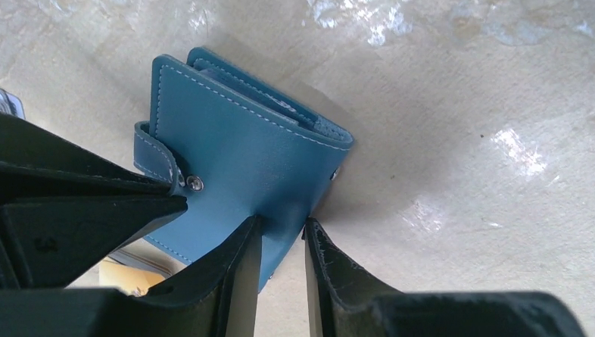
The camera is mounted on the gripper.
sensor-to-pixel <540, 226> distance: 12.0 cm
d(pixel <540, 226>, pixel <213, 152>): 13.0 cm
measured distance pixel <456, 38> to pixel <244, 66>: 7.6 cm
farther target (pixel <456, 38>, pixel <213, 152>): pixel <213, 152>
camera range to pixel <472, 159>: 11.7 cm
pixel <588, 102> camera distance: 9.7 cm
camera-to-pixel <422, 186> distance: 12.8 cm
